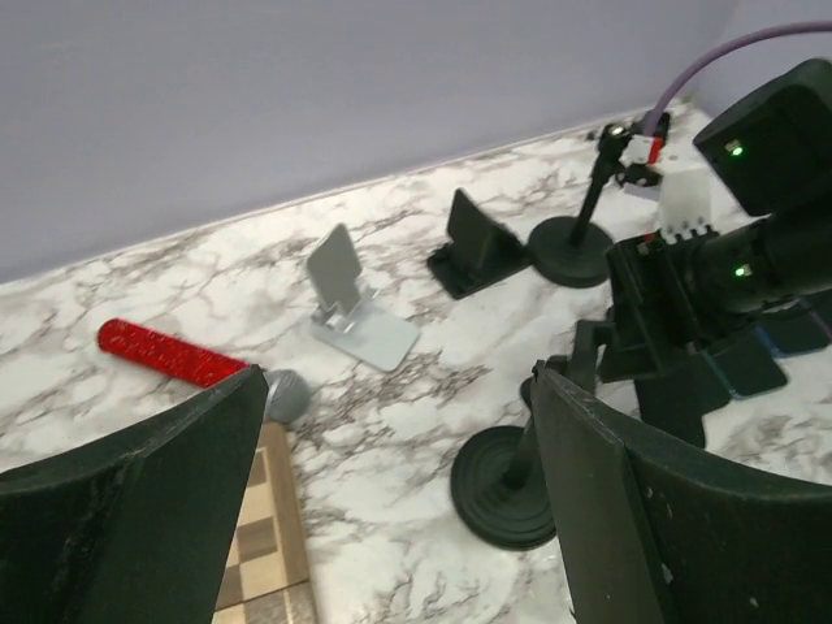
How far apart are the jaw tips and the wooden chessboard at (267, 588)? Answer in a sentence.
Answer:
Measured at the fingertips, my distance to the wooden chessboard at (267, 588) is 0.333 m.
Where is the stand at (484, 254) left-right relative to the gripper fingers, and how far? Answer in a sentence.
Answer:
The left-right offset of the stand at (484, 254) with respect to the end effector is 0.079 m right.
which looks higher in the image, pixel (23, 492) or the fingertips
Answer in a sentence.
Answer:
In the image, the fingertips appear higher than pixel (23, 492).
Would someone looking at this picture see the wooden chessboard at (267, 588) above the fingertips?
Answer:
No.
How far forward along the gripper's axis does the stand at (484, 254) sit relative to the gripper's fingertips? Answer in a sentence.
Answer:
The forward offset of the stand at (484, 254) from the gripper's fingertips along the gripper's pointing direction is 0.341 m.
